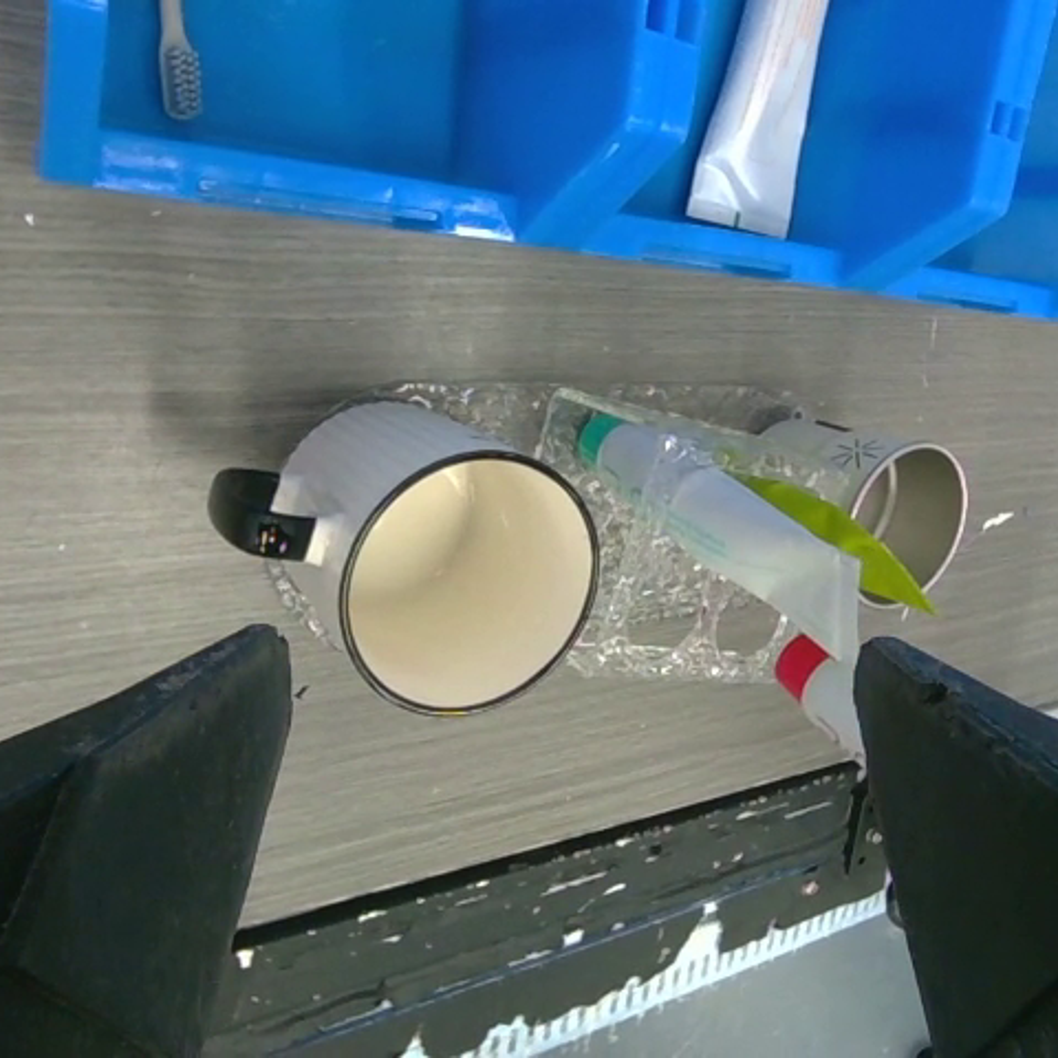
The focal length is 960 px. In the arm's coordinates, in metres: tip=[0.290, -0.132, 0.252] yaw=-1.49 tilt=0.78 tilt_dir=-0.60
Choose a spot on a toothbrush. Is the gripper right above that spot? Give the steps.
Toothbrush: pixel (179, 76)
Where the gripper would land: (230, 421)
Gap right in the image ~ -0.007 m
Gap up in the image ~ 0.112 m
Image right, in the arm's axes = (cos(yaw), sin(yaw)) = (cos(-1.49), sin(-1.49)) = (0.081, -0.997)
Image up, in the arm's axes = (-sin(yaw), cos(yaw)) = (0.997, 0.081)
Move = gap right * image right + gap up * image up = -0.007 * (0.081, -0.997) + 0.112 * (0.997, 0.081) = (0.111, 0.016) m
Goal = tip + move = (0.290, -0.132) + (0.111, 0.016) = (0.401, -0.116) m
Distance to move = sqrt(0.111**2 + 0.016**2) = 0.112 m
Lined up (within 0.02 m)? 0.112 >= 0.02, so no
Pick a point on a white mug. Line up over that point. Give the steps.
White mug: pixel (433, 538)
Where the gripper would land: (230, 421)
Gap right in the image ~ 0.075 m
Gap up in the image ~ -0.056 m
Image right, in the arm's axes = (cos(yaw), sin(yaw)) = (cos(-1.49), sin(-1.49)) = (0.081, -0.997)
Image up, in the arm's axes = (-sin(yaw), cos(yaw)) = (0.997, 0.081)
Move = gap right * image right + gap up * image up = 0.075 * (0.081, -0.997) + (-0.056) * (0.997, 0.081) = (-0.050, -0.079) m
Goal = tip + move = (0.290, -0.132) + (-0.050, -0.079) = (0.240, -0.211) m
Distance to move = sqrt((-0.050)**2 + (-0.079)**2) = 0.093 m
Lined up before moving (within 0.02 m)? 0.093 >= 0.02, so no
